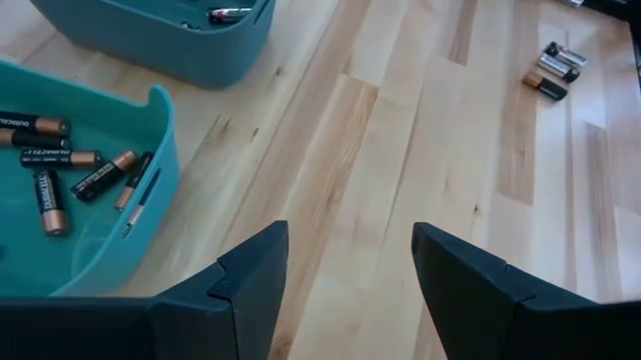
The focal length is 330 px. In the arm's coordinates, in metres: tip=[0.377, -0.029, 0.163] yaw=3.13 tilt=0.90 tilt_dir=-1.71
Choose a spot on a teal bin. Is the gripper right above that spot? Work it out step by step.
Teal bin: pixel (36, 264)
Where the gripper would land: (302, 315)
Error right in the picture ≈ -0.185 m
Error up in the picture ≈ 0.025 m
Picture right, in the arm's axes = (cos(yaw), sin(yaw)) = (cos(3.13), sin(3.13)) = (-1.000, 0.012)
Picture up, in the arm's axes = (-sin(yaw), cos(yaw)) = (-0.012, -1.000)
Move = error right × picture right + error up × picture up = -0.185 × (-1.000, 0.012) + 0.025 × (-0.012, -1.000) = (0.185, -0.027) m
Goal = tip + move = (0.377, -0.029) + (0.185, -0.027) = (0.562, -0.056) m
Length of the move = √(0.185² + (-0.027)²) = 0.187 m
Lined up (within 0.02 m)? 0.187 ≥ 0.02, so no
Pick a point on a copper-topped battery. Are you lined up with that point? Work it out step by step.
Copper-topped battery: pixel (52, 126)
Where the gripper would land: (302, 315)
Error right in the picture ≈ -0.203 m
Error up in the picture ≈ 0.126 m
Picture right, in the arm's axes = (cos(yaw), sin(yaw)) = (cos(3.13), sin(3.13)) = (-1.000, 0.012)
Picture up, in the arm's axes = (-sin(yaw), cos(yaw)) = (-0.012, -1.000)
Move = error right × picture right + error up × picture up = -0.203 × (-1.000, 0.012) + 0.126 × (-0.012, -1.000) = (0.201, -0.128) m
Goal = tip + move = (0.377, -0.029) + (0.201, -0.128) = (0.578, -0.157) m
Length of the move = √(0.201² + (-0.128)²) = 0.238 m
Lined up (within 0.02 m)? 0.238 ≥ 0.02, so no
